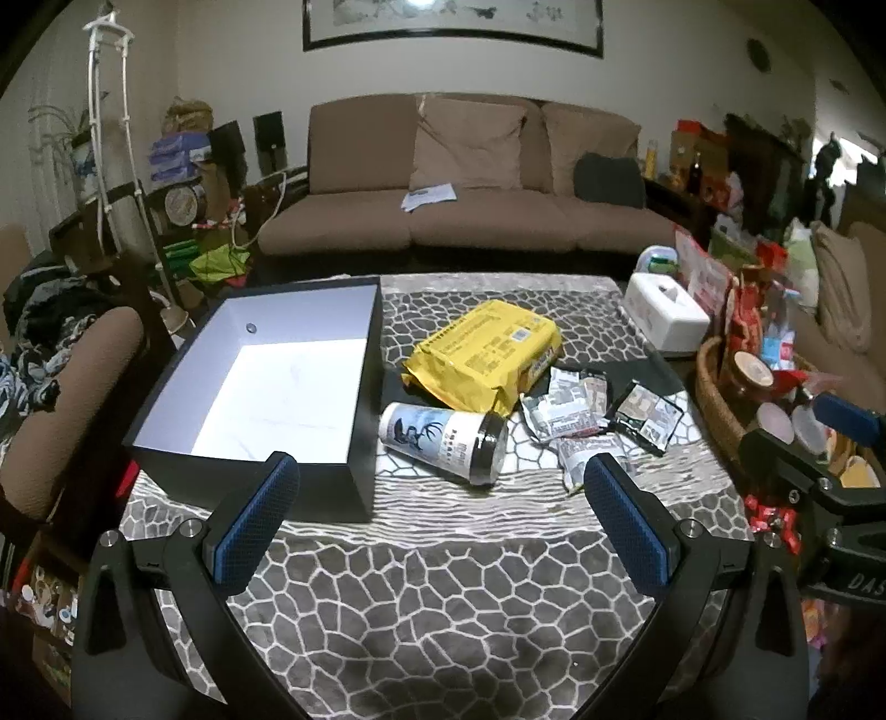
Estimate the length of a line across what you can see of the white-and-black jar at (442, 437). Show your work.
Actual size ≈ 6.6 cm
Edges: (439, 469), (445, 409)
Size in the image = sqrt((445 - 439)^2 + (469 - 409)^2) = 60 px
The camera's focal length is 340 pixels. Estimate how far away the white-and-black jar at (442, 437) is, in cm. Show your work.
Distance from the camera = focal length * actual size / size in the image = 340 * 6.6 / 60 = 37.4 cm
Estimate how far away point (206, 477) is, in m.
0.268
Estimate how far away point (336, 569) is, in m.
0.288
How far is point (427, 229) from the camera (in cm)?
116.7
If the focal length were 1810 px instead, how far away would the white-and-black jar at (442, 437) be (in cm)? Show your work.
Distance from the camera = focal length * actual size / size in the image = 1810 * 6.6 / 60 = 199.1 cm
